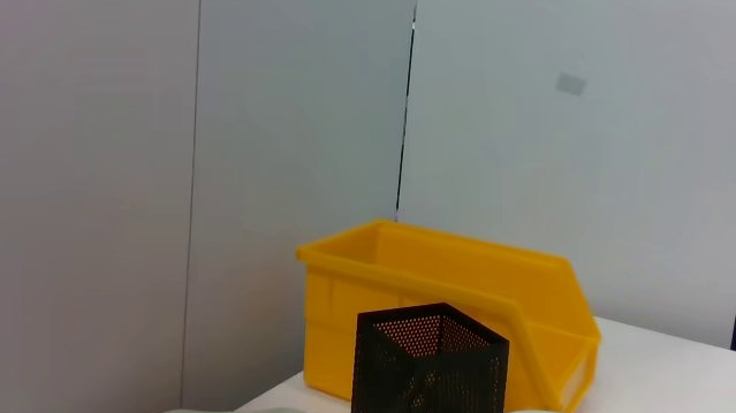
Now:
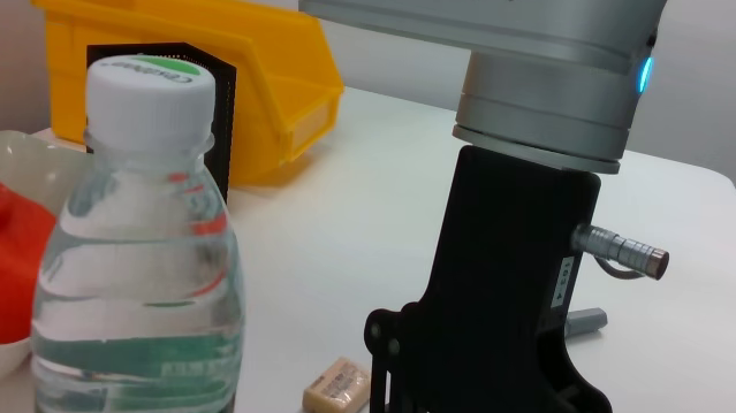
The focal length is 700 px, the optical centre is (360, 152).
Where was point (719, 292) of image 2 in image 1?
out of view
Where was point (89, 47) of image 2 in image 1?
[359, 315]
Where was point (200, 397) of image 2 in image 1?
out of view
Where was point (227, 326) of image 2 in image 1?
out of view
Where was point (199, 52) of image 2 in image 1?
[461, 315]
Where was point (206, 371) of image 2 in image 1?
out of view
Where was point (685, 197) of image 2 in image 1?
out of view
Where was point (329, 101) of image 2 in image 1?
[592, 355]
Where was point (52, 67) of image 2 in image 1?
[309, 318]
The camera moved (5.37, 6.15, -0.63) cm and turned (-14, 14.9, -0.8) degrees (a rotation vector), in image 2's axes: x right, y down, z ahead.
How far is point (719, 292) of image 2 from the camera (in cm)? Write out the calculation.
Match in image 1: out of view, so can't triangulate
Depth ≈ 50.0 cm
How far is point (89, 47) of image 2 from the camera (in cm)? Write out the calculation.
Match in image 1: (359, 315)
Lens distortion: small
Without the rotation = (359, 315) rotated by (14, -14.9, 0.8) degrees = (173, 141)
Parallax in y = 141 − 47 = 94 px
Pixels from centre = 141 − 152 = -11 px
Depth = (focal length × move down − pixels from centre × move ahead) ÷ parallax = (700 × 6.15 − (-11) × (-0.63)) ÷ 94 = (4305 − 6.93) ÷ 94 = 4298.07 ÷ 94 = 45.7 cm
